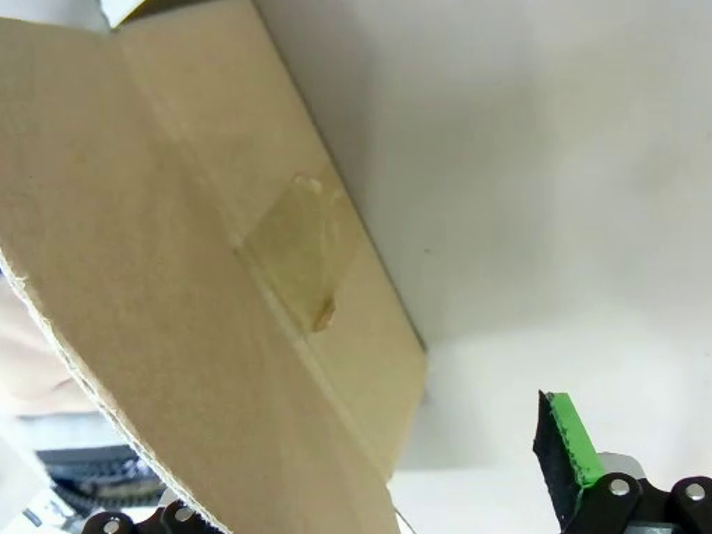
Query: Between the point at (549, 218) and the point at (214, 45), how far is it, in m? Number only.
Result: 0.185
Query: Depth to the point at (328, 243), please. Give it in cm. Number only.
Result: 25.3
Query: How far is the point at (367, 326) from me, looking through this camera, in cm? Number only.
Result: 27.0
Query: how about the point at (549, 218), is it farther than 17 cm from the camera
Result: yes
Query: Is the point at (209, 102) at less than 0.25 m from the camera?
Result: yes
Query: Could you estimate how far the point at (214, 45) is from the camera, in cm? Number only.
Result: 20.5
